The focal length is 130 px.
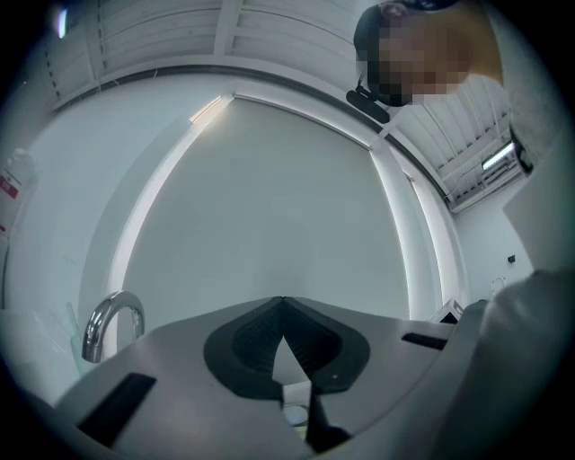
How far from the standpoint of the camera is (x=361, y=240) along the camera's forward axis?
2.310 feet

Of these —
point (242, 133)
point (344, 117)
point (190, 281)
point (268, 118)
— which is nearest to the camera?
point (190, 281)

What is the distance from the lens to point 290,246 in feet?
1.786

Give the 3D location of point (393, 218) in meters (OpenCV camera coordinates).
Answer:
(0.874, -0.092, 0.949)

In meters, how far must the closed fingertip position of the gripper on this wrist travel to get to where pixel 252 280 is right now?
0.380

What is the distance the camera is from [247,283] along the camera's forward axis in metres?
0.438

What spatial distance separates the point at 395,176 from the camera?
1019mm

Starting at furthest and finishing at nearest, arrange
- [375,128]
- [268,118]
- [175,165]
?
1. [375,128]
2. [268,118]
3. [175,165]

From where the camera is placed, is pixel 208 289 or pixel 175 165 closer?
pixel 208 289

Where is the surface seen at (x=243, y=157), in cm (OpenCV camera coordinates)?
(-22.9, -37.8, 64.0)

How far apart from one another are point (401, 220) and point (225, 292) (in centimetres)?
128.8

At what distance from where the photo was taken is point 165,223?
404 millimetres

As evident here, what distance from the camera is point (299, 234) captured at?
0.580 m

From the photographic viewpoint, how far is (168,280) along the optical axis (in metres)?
0.343

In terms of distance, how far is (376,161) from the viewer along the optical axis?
48.36 inches

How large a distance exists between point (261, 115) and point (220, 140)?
49.4cm

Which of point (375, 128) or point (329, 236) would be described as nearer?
point (329, 236)

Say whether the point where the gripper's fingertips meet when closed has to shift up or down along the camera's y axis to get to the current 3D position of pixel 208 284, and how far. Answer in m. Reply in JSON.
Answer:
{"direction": "down", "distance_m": 0.126}

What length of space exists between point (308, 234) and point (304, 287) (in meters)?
0.227

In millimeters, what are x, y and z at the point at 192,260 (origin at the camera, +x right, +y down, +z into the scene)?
(-319, 103, 400)

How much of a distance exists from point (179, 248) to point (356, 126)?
5.748 ft

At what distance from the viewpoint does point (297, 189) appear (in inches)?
26.63

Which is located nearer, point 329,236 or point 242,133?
point 329,236

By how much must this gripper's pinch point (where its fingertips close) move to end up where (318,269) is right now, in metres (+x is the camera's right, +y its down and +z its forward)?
(0.124, 0.115, 0.438)

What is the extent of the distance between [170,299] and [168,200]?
1.219 ft

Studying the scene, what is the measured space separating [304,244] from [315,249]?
58 millimetres

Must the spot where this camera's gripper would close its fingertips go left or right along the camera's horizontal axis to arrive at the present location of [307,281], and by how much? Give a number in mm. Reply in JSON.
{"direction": "right", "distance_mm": 74}
